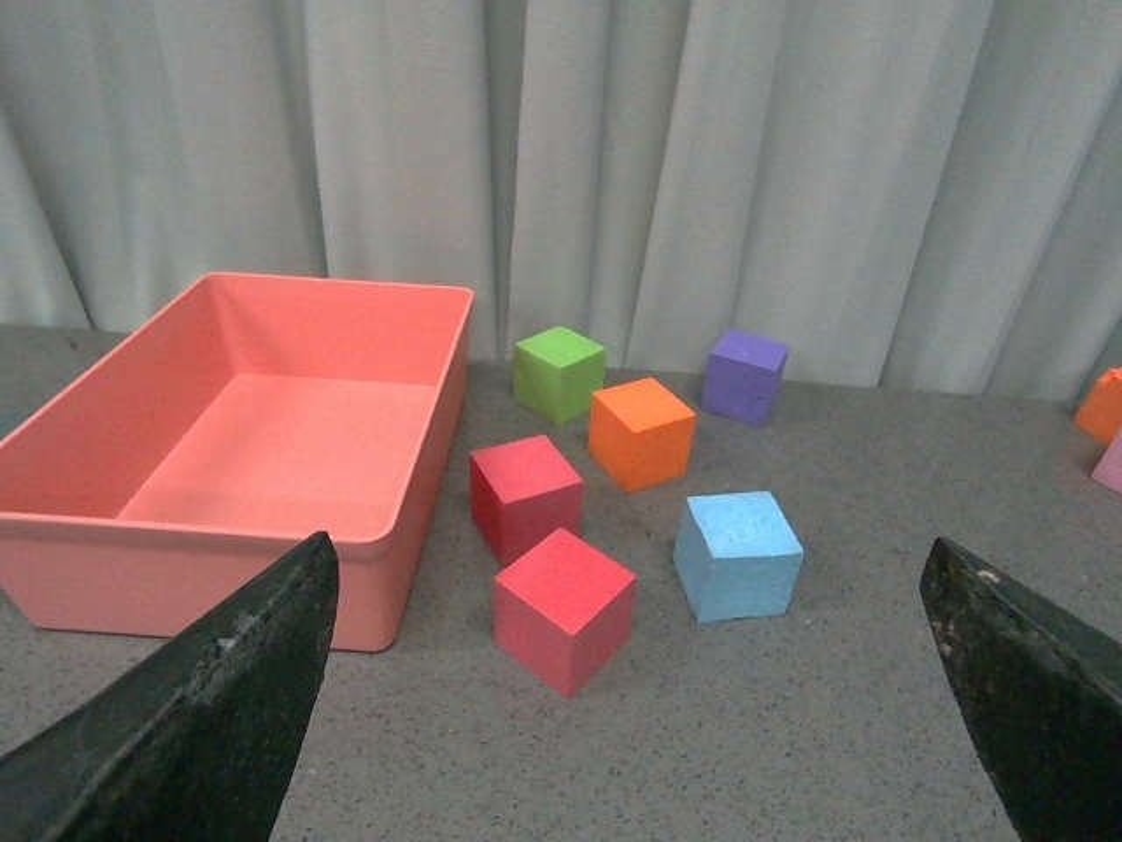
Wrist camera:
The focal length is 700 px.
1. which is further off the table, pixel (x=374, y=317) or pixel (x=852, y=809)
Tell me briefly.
Pixel (x=374, y=317) is higher.
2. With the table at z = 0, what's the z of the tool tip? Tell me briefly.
The drop is 0.278 m.
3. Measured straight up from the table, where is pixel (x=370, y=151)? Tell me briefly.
It's 0.201 m up.
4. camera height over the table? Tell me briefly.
The camera is at 0.349 m.
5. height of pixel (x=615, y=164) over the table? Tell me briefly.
Its height is 0.203 m.
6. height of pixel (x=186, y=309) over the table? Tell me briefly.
It's 0.093 m up.
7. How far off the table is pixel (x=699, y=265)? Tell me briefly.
It's 0.123 m up.
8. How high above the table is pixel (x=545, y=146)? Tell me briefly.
It's 0.220 m up.
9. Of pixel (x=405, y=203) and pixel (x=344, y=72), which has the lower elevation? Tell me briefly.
It's pixel (x=405, y=203).
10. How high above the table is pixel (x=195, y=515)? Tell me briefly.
It's 0.000 m up.
